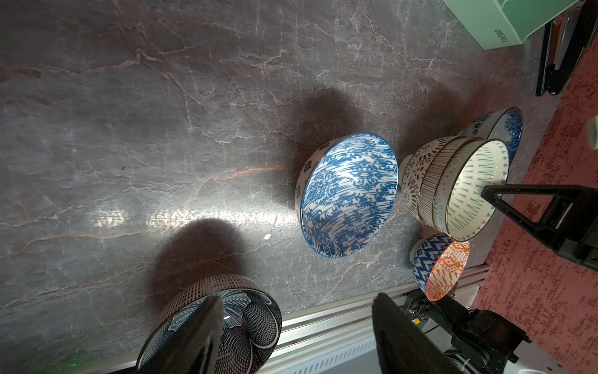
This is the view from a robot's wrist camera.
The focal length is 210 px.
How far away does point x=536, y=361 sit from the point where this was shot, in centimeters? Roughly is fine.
32cm
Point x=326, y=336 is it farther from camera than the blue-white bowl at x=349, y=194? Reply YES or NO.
YES
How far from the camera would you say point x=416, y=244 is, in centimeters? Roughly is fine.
39cm
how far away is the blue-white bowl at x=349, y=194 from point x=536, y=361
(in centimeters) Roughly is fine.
40cm
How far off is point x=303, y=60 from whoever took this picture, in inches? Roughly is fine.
8in
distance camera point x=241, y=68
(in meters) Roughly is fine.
0.17m
